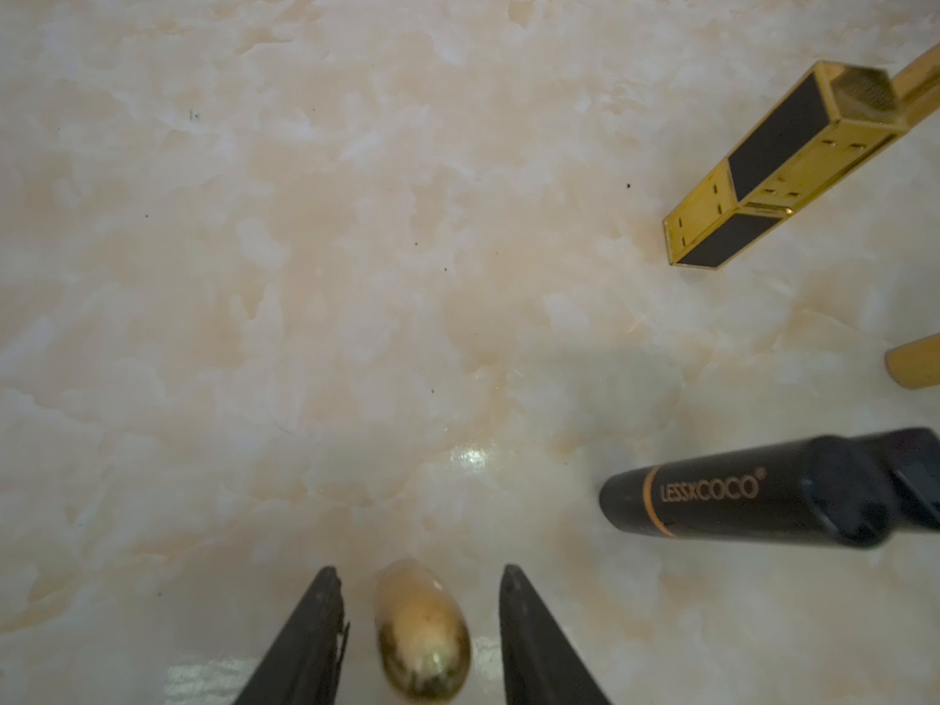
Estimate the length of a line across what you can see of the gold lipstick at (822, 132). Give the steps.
Physical size ≈ 3.1 cm
Opposite edges: (791, 89), (850, 171)
Size in pixels = √((850 - 791)² + (171 - 89)²) = 101 px
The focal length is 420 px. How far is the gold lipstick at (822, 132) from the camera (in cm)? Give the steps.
Depth = focal length · physical size / size in pixels = 420 · 3.1 / 101 = 12.9 cm
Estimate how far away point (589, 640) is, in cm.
13.9
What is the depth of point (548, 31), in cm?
22.8
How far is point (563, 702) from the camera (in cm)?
6.0
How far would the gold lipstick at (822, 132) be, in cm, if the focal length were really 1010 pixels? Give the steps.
Depth = focal length · physical size / size in pixels = 1010 · 3.1 / 101 = 31.0 cm
